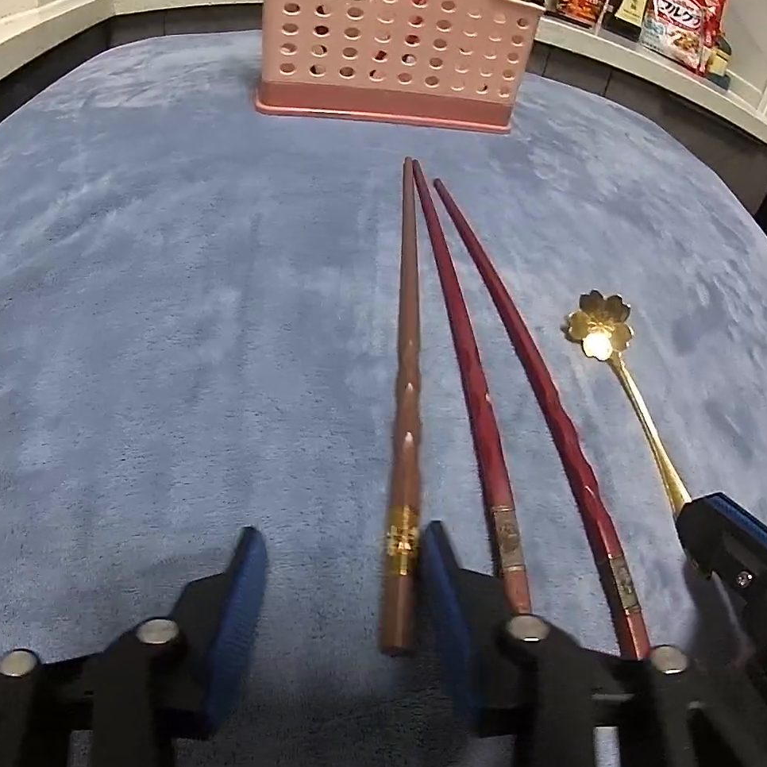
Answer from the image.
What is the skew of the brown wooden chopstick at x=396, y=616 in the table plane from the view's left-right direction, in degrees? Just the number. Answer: 88
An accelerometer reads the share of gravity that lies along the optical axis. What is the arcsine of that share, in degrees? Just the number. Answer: 52
